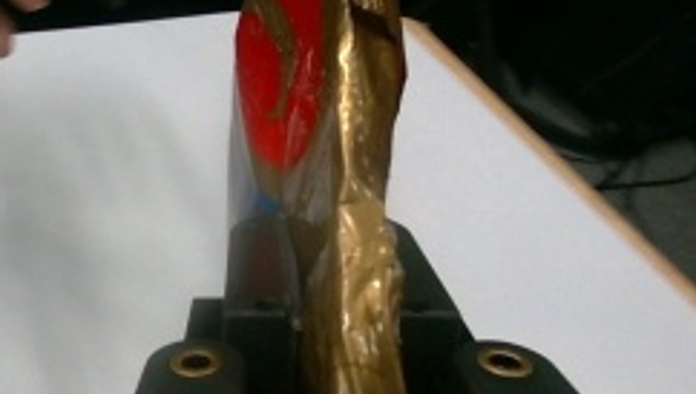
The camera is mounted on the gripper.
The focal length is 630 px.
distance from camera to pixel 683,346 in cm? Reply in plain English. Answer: About 46.7 cm.
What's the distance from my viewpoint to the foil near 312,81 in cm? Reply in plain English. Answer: The foil near 312,81 sits about 9.0 cm away.
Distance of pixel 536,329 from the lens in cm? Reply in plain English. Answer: Its depth is about 44.7 cm.
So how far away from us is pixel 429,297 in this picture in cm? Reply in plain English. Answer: That's 8.4 cm.
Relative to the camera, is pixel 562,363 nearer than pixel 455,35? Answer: Yes
